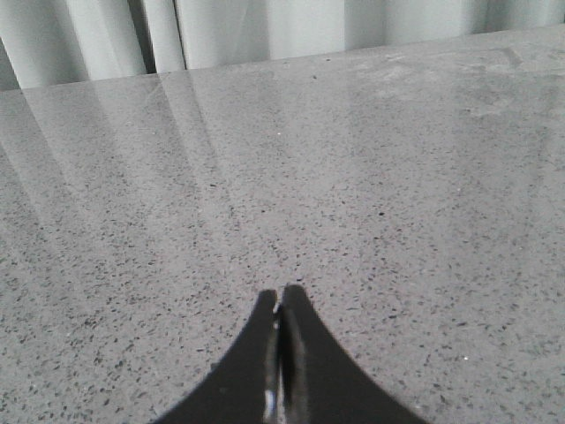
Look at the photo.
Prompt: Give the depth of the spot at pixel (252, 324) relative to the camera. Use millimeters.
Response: 92 millimeters.

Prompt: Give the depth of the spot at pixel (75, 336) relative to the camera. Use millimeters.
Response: 209 millimeters.

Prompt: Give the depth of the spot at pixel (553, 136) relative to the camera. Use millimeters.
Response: 322 millimeters.

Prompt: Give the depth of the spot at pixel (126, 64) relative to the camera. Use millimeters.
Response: 630 millimeters.

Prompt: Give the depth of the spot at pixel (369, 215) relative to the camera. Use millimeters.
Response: 264 millimeters.

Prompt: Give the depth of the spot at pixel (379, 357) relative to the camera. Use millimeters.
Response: 178 millimeters.

